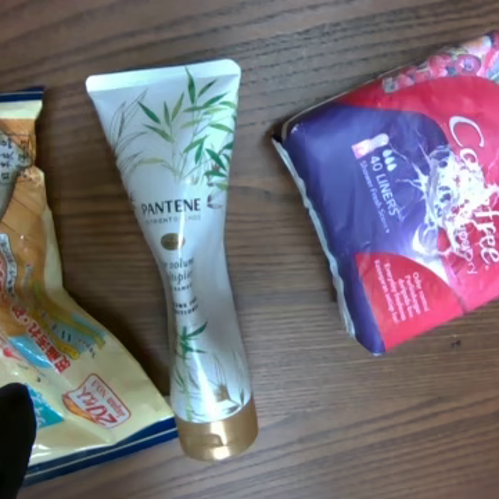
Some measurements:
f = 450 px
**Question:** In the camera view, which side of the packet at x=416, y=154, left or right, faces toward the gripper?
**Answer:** left

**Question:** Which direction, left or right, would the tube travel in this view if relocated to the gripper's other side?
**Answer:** right

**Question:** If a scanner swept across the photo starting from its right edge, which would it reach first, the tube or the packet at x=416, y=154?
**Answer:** the packet

